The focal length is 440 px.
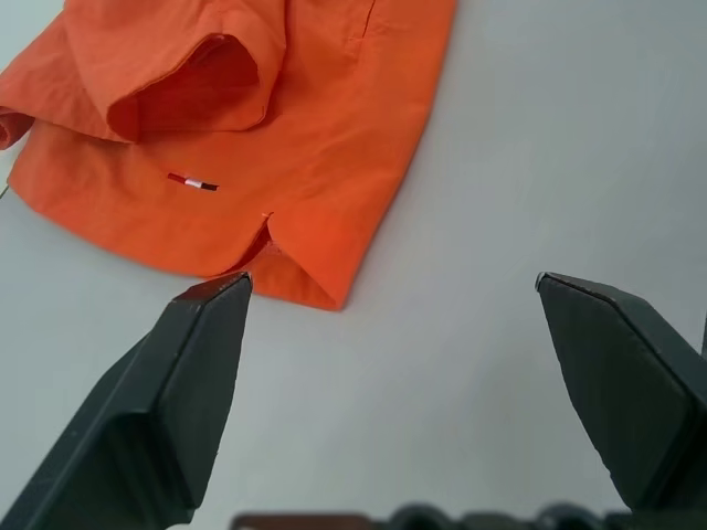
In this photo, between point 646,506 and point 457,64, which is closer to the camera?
point 646,506

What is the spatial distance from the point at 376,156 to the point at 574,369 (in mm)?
137

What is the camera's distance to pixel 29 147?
0.880 ft

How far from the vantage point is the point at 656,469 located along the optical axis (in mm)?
64

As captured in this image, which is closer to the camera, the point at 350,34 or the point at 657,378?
the point at 657,378

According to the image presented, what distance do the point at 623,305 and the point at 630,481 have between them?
0.095ft

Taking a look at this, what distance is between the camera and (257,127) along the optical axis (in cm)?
23.4

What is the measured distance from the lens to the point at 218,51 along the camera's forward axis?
0.756ft

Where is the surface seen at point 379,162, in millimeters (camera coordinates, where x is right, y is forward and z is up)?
(13, 198, 47)

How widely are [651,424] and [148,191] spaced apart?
0.25 meters

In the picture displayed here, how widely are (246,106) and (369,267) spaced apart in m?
0.12

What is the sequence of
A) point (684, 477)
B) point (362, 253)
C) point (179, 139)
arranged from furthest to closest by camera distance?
point (179, 139) > point (362, 253) > point (684, 477)

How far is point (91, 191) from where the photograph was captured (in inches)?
9.97

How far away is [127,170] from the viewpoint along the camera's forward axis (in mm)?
254

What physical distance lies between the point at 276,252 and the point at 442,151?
0.09m

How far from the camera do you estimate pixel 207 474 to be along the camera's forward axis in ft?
0.24

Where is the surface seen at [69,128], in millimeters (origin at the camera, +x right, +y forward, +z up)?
(-167, 254, 82)

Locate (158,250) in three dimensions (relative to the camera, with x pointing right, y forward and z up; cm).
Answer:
(-10.1, 22.7, 0.9)

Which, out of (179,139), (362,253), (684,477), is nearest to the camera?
(684,477)

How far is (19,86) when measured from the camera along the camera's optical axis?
247 mm

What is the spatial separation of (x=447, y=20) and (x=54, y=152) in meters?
0.24

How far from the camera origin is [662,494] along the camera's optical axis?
64 mm

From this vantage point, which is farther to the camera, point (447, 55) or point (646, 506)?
point (447, 55)
